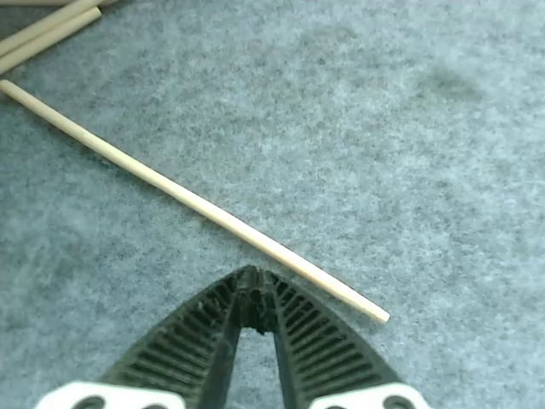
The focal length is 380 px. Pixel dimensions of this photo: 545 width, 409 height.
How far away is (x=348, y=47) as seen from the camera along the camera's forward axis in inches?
6.82

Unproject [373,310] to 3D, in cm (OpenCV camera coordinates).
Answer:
(3.3, 3.9, 14.1)

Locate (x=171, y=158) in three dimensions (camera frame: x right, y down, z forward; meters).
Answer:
(-0.047, -0.020, 0.163)

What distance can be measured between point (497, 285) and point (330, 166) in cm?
7.8

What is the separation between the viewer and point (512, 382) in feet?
0.44

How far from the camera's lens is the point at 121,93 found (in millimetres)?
173

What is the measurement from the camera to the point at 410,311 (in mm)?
143

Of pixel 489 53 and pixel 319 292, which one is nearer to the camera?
pixel 319 292

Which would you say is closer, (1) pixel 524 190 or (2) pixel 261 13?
(1) pixel 524 190

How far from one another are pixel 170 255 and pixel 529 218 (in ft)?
0.46

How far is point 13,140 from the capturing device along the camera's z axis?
0.556 feet

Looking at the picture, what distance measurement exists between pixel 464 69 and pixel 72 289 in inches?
7.35

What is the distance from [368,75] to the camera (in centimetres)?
17.0

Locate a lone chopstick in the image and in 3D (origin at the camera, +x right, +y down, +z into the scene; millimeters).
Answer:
(197,202), at (-34, -1, 155)

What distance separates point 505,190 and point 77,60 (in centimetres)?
19.6

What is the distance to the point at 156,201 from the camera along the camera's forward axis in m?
0.16

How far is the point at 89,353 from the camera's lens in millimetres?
144

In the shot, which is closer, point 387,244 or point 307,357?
point 307,357
